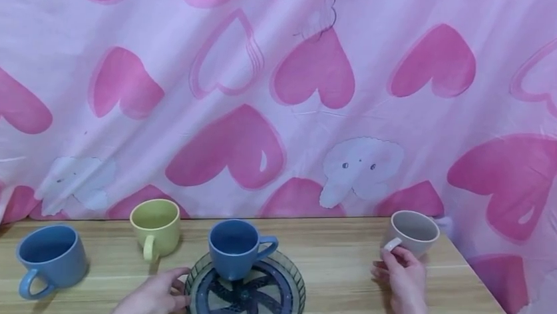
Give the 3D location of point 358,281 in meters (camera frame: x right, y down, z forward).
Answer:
(0.164, 0.285, 0.642)

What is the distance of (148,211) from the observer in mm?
560

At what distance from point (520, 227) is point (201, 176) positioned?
2.071ft

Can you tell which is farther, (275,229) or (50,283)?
(275,229)

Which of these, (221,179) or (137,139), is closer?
(137,139)

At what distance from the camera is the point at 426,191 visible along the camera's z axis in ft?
2.52

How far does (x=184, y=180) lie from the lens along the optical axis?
0.65 meters

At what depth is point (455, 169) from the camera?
2.367ft

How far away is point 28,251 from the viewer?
1.503 feet

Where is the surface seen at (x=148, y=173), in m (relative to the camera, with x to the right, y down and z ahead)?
(-0.262, 0.036, 0.604)

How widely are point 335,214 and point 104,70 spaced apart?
58.2 cm

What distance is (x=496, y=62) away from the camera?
594mm

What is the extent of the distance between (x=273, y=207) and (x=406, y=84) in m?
0.39

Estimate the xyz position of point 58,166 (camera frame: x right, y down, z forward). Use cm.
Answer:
(-41.7, 1.9, 55.6)

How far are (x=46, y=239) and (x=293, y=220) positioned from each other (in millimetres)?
490

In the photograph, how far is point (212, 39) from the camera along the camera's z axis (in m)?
0.52

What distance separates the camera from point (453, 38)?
0.57 metres

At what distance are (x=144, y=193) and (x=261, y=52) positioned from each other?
40.6 cm

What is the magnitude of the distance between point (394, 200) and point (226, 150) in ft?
1.39

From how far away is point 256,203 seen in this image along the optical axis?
2.292ft

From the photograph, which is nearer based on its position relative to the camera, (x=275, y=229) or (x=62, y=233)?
(x=62, y=233)
